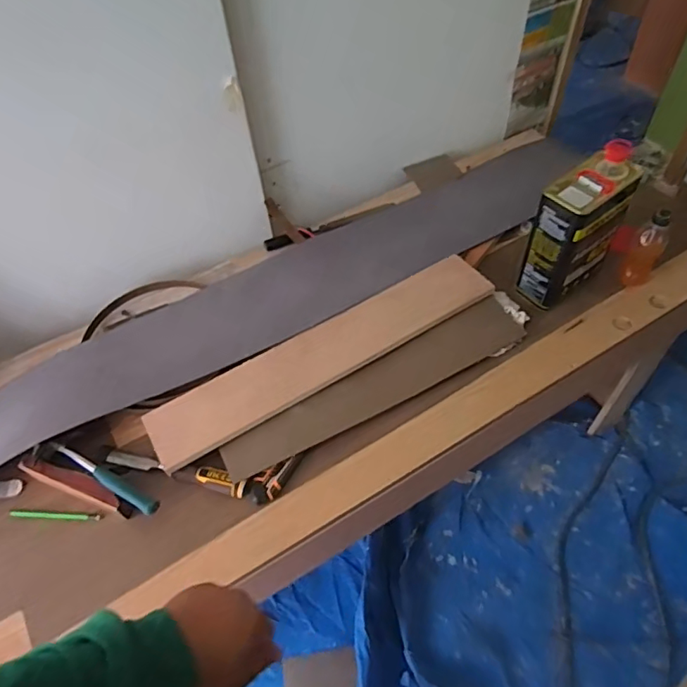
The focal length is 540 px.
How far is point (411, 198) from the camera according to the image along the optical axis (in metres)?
1.231

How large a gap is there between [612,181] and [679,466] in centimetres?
93.6

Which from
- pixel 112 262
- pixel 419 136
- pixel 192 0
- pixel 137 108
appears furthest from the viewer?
pixel 419 136

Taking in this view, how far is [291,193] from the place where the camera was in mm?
1197

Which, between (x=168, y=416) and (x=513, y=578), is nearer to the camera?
(x=168, y=416)

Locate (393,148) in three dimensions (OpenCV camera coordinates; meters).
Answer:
(0.113, -0.445, 1.226)

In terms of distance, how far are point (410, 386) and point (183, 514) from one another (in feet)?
1.394

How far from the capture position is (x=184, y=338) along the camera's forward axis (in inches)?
41.12

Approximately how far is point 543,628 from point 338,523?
28.79 inches

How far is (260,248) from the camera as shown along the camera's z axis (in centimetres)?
115.7

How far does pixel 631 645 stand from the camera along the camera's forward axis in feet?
3.921

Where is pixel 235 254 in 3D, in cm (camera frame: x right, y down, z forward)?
(-23.3, -19.2, 115.8)

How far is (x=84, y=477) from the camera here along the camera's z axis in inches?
34.08

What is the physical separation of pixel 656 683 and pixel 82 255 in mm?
1466

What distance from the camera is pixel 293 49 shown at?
102.4 centimetres

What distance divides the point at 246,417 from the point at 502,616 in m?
0.836

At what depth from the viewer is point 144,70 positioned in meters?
0.860

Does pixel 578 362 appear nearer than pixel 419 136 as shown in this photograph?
Yes

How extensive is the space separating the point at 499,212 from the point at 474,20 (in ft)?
1.323

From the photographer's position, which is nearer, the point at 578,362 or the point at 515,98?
the point at 578,362

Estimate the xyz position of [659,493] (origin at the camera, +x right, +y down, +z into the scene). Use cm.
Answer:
(82.2, 39.0, 139.4)

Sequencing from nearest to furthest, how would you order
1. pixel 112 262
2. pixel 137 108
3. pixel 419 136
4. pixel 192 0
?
pixel 192 0
pixel 137 108
pixel 112 262
pixel 419 136

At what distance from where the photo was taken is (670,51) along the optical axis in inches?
89.28
